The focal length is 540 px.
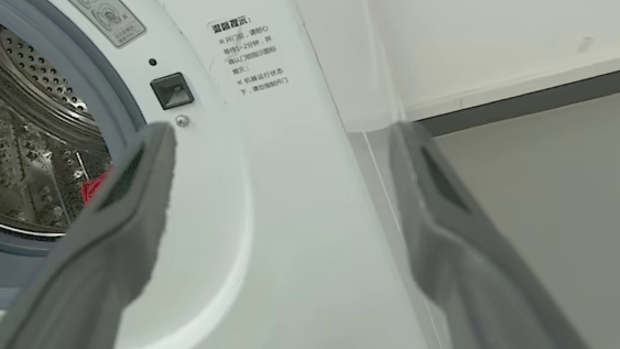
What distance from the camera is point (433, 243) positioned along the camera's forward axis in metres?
0.090

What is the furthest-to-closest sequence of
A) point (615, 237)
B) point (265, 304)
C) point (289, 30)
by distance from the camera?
1. point (615, 237)
2. point (265, 304)
3. point (289, 30)

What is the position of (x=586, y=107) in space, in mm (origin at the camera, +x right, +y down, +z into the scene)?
(474, -117, 956)

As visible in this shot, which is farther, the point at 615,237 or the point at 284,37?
the point at 615,237

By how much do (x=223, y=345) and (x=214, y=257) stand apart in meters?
0.086

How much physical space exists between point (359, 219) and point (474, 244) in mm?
287

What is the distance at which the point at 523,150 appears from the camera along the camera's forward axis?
930 millimetres

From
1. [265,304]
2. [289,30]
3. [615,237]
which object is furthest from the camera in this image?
[615,237]

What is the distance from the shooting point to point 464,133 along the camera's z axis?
40.09 inches

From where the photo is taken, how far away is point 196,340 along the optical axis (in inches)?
18.51

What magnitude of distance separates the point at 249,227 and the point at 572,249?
0.537 metres

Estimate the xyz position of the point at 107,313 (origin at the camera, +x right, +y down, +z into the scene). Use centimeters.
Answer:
(-2.9, 1.9, 7.7)

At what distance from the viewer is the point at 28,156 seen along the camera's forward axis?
0.740 metres

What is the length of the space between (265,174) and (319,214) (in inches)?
1.85

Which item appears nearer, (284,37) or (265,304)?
(284,37)

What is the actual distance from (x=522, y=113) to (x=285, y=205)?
75.1 cm

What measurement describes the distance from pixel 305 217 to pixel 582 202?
0.580 metres

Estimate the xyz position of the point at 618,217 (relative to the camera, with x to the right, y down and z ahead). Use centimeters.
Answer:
(41.2, 5.5, 76.4)

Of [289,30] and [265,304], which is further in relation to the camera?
[265,304]

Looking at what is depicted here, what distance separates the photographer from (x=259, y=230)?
38.4 centimetres

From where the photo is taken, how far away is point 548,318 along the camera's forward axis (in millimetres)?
76

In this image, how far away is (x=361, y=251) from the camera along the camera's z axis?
1.282 ft

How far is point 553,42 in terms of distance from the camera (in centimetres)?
90.4
